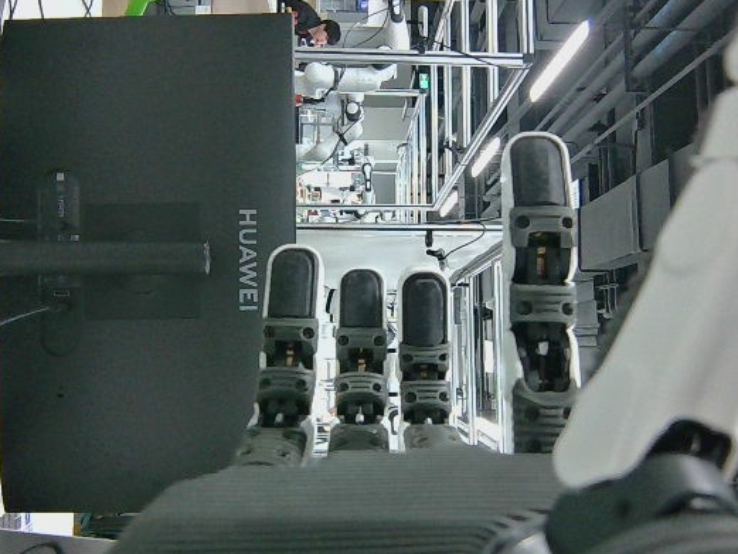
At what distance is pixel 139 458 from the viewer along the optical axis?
2.230 feet

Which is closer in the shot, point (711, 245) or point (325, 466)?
point (711, 245)

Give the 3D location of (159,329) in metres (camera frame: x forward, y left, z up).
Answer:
(0.684, 0.218, -0.054)

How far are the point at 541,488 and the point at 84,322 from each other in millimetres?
664

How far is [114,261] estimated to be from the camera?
613 millimetres

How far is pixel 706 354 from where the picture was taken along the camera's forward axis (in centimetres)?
7.9

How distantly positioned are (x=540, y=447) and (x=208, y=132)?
60.7 cm

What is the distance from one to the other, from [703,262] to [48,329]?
71.1 centimetres

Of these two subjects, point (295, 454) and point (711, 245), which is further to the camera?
point (295, 454)

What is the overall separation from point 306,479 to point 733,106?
0.083 metres

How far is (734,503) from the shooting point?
74 millimetres

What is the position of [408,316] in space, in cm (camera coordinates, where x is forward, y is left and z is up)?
(22.8, -1.4, -1.4)

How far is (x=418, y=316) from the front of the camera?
0.225 metres

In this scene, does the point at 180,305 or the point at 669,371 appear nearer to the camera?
the point at 669,371

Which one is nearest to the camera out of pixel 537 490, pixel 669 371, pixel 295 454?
pixel 669 371

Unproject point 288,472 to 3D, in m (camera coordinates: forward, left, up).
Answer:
(0.113, 0.014, -0.034)

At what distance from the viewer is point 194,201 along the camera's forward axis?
68.9cm

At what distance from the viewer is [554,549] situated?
0.277 feet

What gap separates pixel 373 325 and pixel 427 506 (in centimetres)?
14.2

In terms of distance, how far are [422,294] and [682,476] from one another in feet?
0.511

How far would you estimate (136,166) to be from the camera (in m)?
0.691

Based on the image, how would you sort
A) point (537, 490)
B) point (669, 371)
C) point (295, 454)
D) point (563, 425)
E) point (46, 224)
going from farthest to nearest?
point (46, 224) → point (295, 454) → point (563, 425) → point (537, 490) → point (669, 371)

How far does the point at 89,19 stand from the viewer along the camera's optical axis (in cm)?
70.7
